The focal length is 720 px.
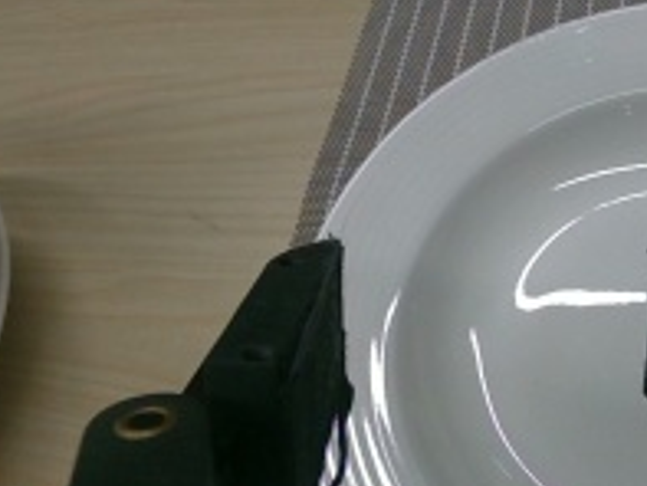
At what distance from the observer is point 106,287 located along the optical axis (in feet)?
1.013

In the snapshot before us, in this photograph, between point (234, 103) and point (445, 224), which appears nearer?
point (445, 224)

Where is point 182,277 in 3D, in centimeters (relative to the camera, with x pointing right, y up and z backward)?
(-5.4, -1.4, -29.4)

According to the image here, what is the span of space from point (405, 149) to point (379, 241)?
33 millimetres

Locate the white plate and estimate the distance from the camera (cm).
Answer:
(579, 375), 19.9 cm

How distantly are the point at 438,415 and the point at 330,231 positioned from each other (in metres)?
0.065

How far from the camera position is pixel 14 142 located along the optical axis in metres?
0.388

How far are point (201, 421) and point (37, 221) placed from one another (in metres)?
0.302

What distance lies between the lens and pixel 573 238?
0.220m

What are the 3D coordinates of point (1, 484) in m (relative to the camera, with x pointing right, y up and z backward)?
(-0.115, -0.088, -0.280)

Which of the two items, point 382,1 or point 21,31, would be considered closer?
point 382,1

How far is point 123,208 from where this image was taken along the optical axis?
0.329m

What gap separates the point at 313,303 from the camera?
86 millimetres

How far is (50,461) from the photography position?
0.275 m

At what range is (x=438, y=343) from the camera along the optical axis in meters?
0.213

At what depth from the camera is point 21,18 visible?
452mm

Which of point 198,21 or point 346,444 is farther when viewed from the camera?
point 198,21

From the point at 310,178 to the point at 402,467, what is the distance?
0.137m
